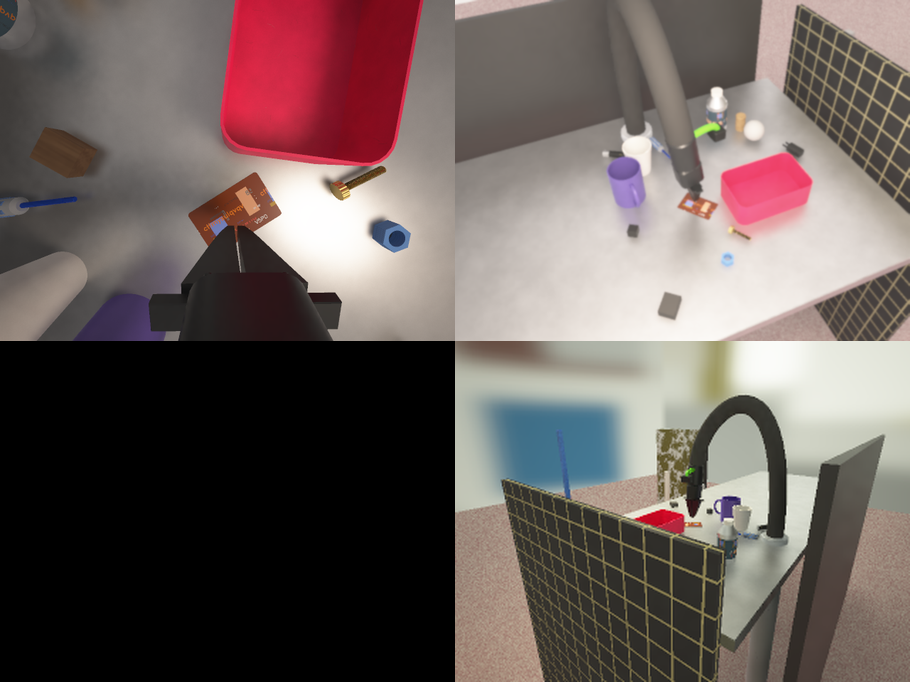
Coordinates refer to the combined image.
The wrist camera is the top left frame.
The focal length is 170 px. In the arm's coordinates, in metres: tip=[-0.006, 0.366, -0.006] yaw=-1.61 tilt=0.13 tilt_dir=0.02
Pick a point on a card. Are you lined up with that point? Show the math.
Card: pixel (236, 209)
Going straight down, the gripper lands at: (233, 219)
Offset right in the picture ≈ 0.003 m
Offset up in the picture ≈ 0.011 m
Picture right, in the arm's axes = (cos(yaw), sin(yaw)) = (cos(-1.61), sin(-1.61)) = (-0.039, -0.999)
Picture up, in the arm's axes = (-sin(yaw), cos(yaw)) = (0.999, -0.039)
Move = offset right × picture right + offset up × picture up = 0.003 × (-0.039, -0.999) + 0.011 × (0.999, -0.039) = (0.011, -0.003) m
Goal = tip + move = (-0.006, 0.366) + (0.011, -0.003) = (0.005, 0.363) m
Distance to move = √(0.011² + (-0.003)²) = 0.011 m
Lined up (within 0.02 m)? 0.011 < 0.02, so yes
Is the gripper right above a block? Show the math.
Block: pixel (63, 152)
Going straight down, the gripper lands at: (233, 219)
Offset right in the picture ≈ -0.161 m
Offset up in the picture ≈ 0.069 m
Picture right, in the arm's axes = (cos(yaw), sin(yaw)) = (cos(-1.61), sin(-1.61)) = (-0.039, -0.999)
Picture up, in the arm's axes = (-sin(yaw), cos(yaw)) = (0.999, -0.039)
Move = offset right × picture right + offset up × picture up = -0.161 × (-0.039, -0.999) + 0.069 × (0.999, -0.039) = (0.075, 0.158) m
Goal = tip + move = (-0.006, 0.366) + (0.075, 0.158) = (0.069, 0.524) m
Distance to move = √(0.075² + 0.158²) = 0.175 m
Lined up (within 0.02 m)? 0.175 ≥ 0.02, so no
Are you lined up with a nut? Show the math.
Nut: pixel (396, 238)
Going straight down, the gripper lands at: (233, 219)
Offset right in the picture ≈ 0.171 m
Offset up in the picture ≈ -0.018 m
Picture right, in the arm's axes = (cos(yaw), sin(yaw)) = (cos(-1.61), sin(-1.61)) = (-0.039, -0.999)
Picture up, in the arm's axes = (-sin(yaw), cos(yaw)) = (0.999, -0.039)
Move = offset right × picture right + offset up × picture up = 0.171 × (-0.039, -0.999) + (-0.018) × (0.999, -0.039) = (-0.025, -0.170) m
Goal = tip + move = (-0.006, 0.366) + (-0.025, -0.170) = (-0.031, 0.196) m
Distance to move = √((-0.025)² + (-0.170)²) = 0.172 m
Lined up (within 0.02 m)? 0.172 ≥ 0.02, so no
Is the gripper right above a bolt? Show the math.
Bolt: pixel (343, 189)
Going straight down, the gripper lands at: (233, 219)
Offset right in the picture ≈ 0.104 m
Offset up in the picture ≈ 0.036 m
Picture right, in the arm's axes = (cos(yaw), sin(yaw)) = (cos(-1.61), sin(-1.61)) = (-0.039, -0.999)
Picture up, in the arm's axes = (-sin(yaw), cos(yaw)) = (0.999, -0.039)
Move = offset right × picture right + offset up × picture up = 0.104 × (-0.039, -0.999) + 0.036 × (0.999, -0.039) = (0.032, -0.105) m
Goal = tip + move = (-0.006, 0.366) + (0.032, -0.105) = (0.026, 0.261) m
Distance to move = √(0.032² + (-0.105)²) = 0.110 m
Lined up (within 0.02 m)? 0.110 ≥ 0.02, so no
